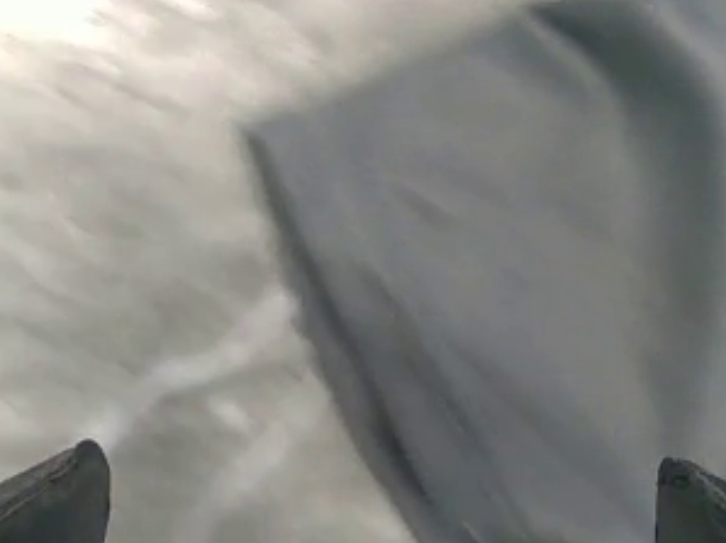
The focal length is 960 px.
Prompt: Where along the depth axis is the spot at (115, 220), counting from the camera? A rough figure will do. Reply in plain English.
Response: Relative to the camera, the spot at (115, 220) sits at a depth of 8 inches.

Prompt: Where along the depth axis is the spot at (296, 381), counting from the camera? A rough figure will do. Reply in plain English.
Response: Relative to the camera, the spot at (296, 381) sits at a depth of 8 inches.

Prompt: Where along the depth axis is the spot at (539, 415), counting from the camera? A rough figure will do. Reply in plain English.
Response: Relative to the camera, the spot at (539, 415) sits at a depth of 9 inches.

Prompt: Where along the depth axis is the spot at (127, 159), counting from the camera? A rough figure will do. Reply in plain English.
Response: Relative to the camera, the spot at (127, 159) sits at a depth of 8 inches.

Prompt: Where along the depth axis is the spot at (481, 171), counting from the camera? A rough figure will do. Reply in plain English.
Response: Relative to the camera, the spot at (481, 171) sits at a depth of 9 inches.

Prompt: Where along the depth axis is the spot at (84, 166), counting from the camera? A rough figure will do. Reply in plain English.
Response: Relative to the camera, the spot at (84, 166) sits at a depth of 8 inches.

